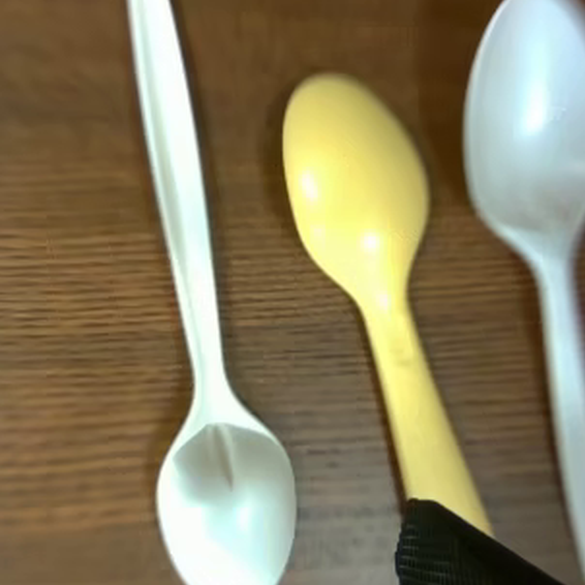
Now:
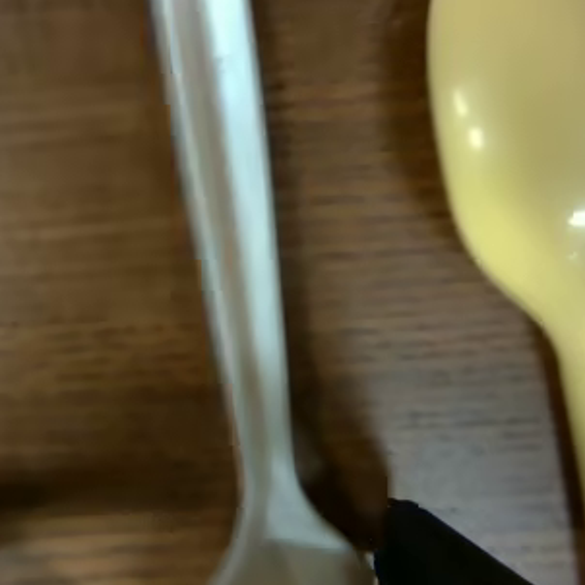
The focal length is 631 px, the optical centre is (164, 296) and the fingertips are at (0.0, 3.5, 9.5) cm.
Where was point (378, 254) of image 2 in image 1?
[264, 256]
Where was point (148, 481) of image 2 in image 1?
[134, 390]
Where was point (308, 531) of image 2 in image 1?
[231, 416]
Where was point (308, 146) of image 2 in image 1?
[226, 197]
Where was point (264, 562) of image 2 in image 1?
[205, 434]
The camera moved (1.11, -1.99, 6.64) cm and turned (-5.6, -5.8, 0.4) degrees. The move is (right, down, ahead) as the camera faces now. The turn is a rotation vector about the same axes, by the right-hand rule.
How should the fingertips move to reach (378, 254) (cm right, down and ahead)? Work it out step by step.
Same point in image 1: (264, 256)
Lens distortion: small
Without the rotation = (264, 256) rotated by (5.6, 5.8, -0.4) degrees = (332, 191)
Disparity in y = 191 - 254 = -63 px
Pixels from centre = 191 - 296 = -105 px
Depth = (focal length × move down - pixels from centre × move ahead) / disparity = (631 × (-1.99) - (-105) × 6.64) / (-63) = (-1255.69 - (-697.2)) / (-63) = -558.49 / (-63) = 8.9 cm
Right of the camera = (x - centre x) × depth / focal length = (378 - 164) × 8.9 / 631 = 3.0 cm
Down from the camera = (y - centre y) × depth / focal length = (254 - 296) × 8.9 / 631 = -0.6 cm
From the fingertips = (right, down, depth) - fingertips = (3.0, -0.6, 8.9) - (0.0, 3.5, 9.5) = (3.0, -4.1, -0.6) cm
Between the fingers? no
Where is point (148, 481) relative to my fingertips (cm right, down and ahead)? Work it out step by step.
Same point in image 1: (134, 390)
Lens distortion: small
Without the rotation = (134, 390) rotated by (5.6, 5.8, -0.4) degrees = (198, 328)
Disparity in y = 328 - 481 = -153 px
Pixels from centre = 328 - 296 = 32 px
Depth = (focal length × move down - pixels from centre × move ahead) / disparity = (631 × (-1.99) - 32 × 6.64) / (-153) = (-1255.69 - 212.48) / (-153) = -1468.17 / (-153) = 9.6 cm
Right of the camera = (x - centre x) × depth / focal length = (148 - 164) × 9.6 / 631 = -0.2 cm
Down from the camera = (y - centre y) × depth / focal length = (481 - 296) × 9.6 / 631 = 2.8 cm
From the fingertips = (right, down, depth) - fingertips = (-0.2, 2.8, 9.6) - (0.0, 3.5, 9.5) = (-0.2, -0.7, 0.1) cm
Between the fingers? yes
